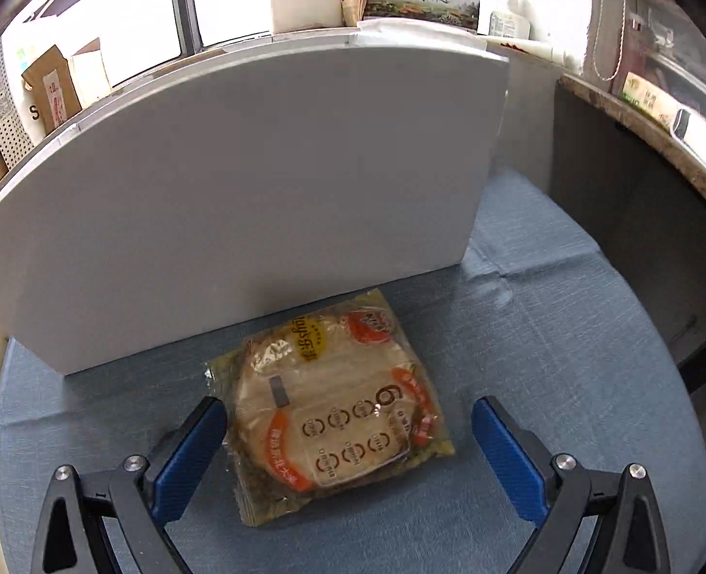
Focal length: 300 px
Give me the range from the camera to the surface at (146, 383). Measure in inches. The camera is 5.0 in from the surface at (146, 383).
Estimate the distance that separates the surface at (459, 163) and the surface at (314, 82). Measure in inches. I get 2.8 in.
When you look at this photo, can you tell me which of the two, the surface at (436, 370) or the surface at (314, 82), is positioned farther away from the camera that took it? The surface at (436, 370) is the farther one.
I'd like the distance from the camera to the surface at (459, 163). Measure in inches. About 4.5 in from the camera.
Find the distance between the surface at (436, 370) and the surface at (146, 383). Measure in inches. About 6.0 in apart.
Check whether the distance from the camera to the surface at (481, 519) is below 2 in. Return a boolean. False
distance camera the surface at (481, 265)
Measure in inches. About 6.8 in from the camera.
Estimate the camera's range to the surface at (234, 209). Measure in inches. About 3.9 in.
